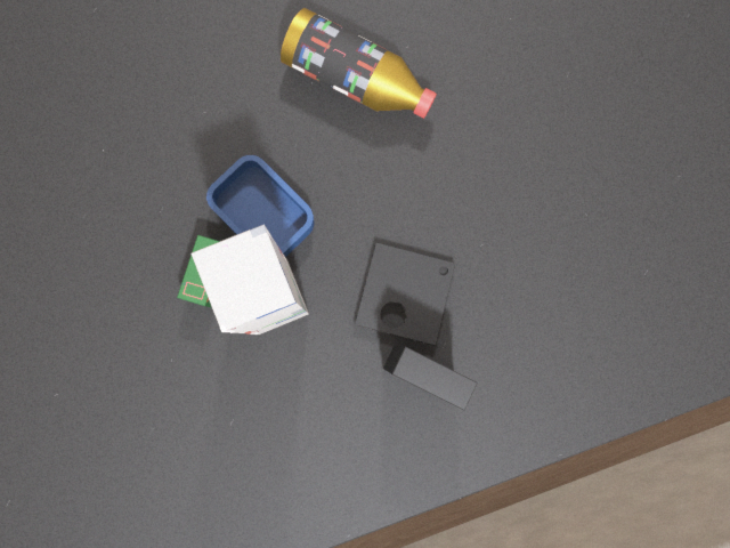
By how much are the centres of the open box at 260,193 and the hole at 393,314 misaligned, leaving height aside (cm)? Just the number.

18.7

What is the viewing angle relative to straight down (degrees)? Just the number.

6

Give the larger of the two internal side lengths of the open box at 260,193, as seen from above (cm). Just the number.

9.6

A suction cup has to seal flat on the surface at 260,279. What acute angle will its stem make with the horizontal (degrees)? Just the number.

90

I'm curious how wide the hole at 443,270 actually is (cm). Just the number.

1.0

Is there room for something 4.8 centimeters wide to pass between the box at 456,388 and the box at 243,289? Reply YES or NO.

YES

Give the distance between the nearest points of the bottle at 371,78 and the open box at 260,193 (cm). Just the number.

10.9

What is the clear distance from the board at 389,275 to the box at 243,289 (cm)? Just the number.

5.2

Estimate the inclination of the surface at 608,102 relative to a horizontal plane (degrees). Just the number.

0

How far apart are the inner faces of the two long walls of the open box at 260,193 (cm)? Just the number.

6.5

